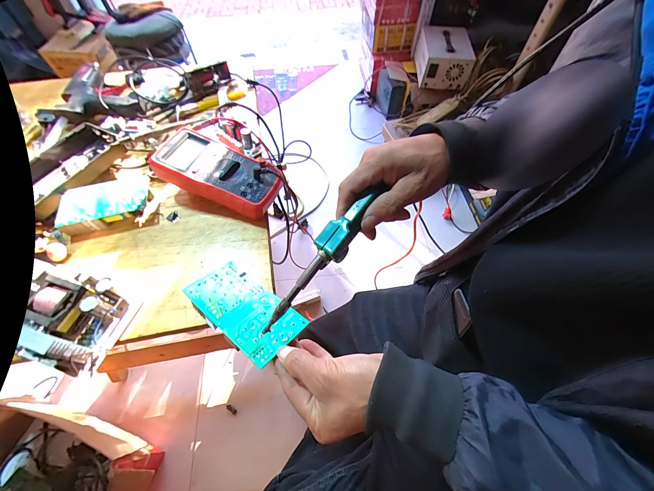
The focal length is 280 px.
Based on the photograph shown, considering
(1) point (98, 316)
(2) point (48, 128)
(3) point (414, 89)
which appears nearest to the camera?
(1) point (98, 316)

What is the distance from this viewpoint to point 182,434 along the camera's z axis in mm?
744

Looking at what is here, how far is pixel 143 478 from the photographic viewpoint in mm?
601

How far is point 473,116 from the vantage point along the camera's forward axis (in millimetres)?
318

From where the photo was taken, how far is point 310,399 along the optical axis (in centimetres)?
25.7

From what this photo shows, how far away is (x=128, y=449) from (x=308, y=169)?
1.049m

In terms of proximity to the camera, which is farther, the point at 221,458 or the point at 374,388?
the point at 221,458

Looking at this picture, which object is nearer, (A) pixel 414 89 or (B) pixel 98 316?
(B) pixel 98 316

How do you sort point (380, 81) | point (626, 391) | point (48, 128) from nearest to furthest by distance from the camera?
point (626, 391)
point (48, 128)
point (380, 81)

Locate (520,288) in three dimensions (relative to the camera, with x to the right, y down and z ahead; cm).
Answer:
(17.3, 3.9, 24.6)

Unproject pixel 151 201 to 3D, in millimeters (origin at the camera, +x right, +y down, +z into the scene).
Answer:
(-286, -72, 450)

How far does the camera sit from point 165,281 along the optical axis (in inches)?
14.89

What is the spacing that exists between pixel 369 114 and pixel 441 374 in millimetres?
1467

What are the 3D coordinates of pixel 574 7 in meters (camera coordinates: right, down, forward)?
(0.914, -0.881, 1.022)

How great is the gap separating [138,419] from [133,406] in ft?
0.128

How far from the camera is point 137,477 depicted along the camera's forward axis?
59.1 cm

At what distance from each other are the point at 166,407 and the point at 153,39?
127.8 cm

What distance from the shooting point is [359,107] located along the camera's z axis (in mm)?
1500

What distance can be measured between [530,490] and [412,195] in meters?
0.242

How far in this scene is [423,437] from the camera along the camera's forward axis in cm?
22.0

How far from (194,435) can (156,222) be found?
2.088ft

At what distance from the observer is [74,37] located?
1.118 m

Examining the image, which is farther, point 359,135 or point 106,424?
point 359,135
